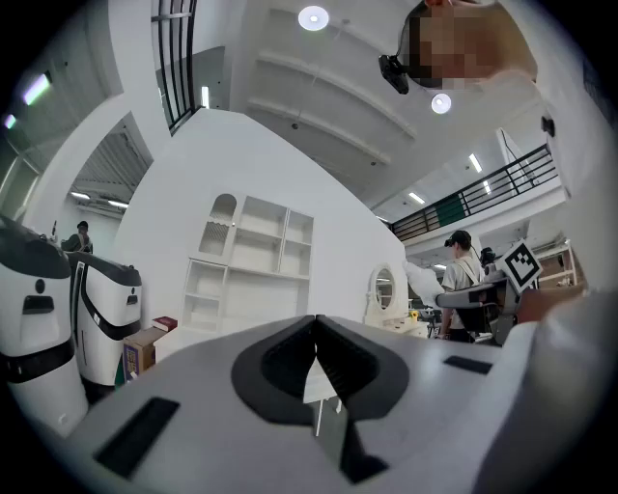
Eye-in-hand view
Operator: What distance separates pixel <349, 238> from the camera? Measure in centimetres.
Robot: 191.7 centimetres
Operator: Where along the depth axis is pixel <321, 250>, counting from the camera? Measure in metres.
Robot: 1.678 metres
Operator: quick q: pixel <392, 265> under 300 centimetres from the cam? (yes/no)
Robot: yes
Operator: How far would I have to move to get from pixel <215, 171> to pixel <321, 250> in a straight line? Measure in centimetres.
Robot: 155.9 centimetres
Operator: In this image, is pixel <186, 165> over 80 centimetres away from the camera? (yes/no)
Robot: yes
